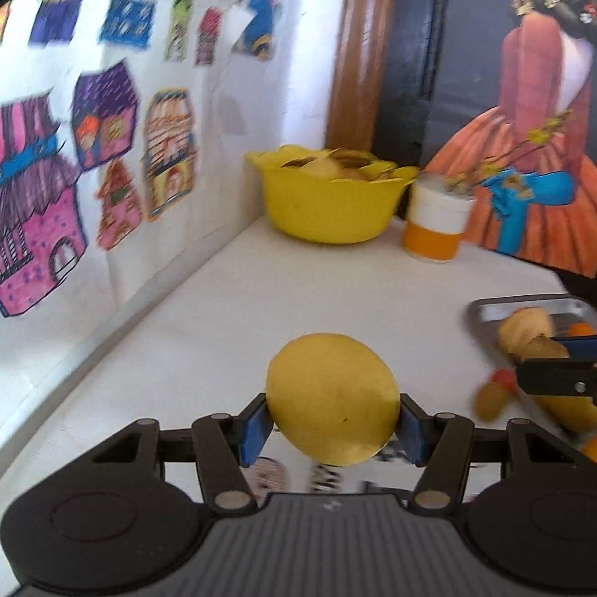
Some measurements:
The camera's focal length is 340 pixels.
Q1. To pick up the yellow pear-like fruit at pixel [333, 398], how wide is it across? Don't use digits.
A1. Six centimetres.

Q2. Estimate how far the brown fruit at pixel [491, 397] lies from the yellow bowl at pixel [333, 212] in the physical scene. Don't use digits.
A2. Twenty-five centimetres.

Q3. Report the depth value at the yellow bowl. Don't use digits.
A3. Thirty-six centimetres.

